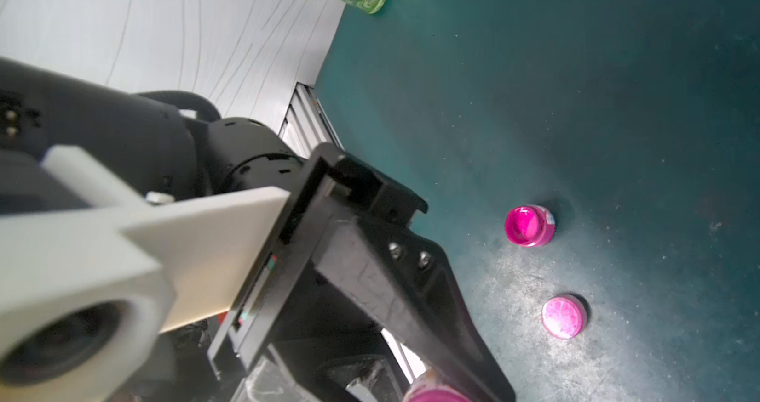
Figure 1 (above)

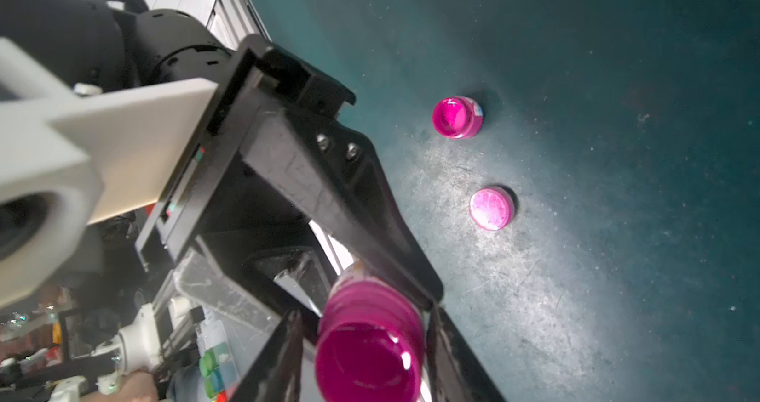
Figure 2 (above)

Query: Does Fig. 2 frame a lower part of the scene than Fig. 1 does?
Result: yes
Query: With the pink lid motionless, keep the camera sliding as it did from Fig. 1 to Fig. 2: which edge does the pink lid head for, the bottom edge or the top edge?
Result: the top edge
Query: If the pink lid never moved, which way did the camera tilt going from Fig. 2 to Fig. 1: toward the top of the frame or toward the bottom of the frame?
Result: toward the top of the frame
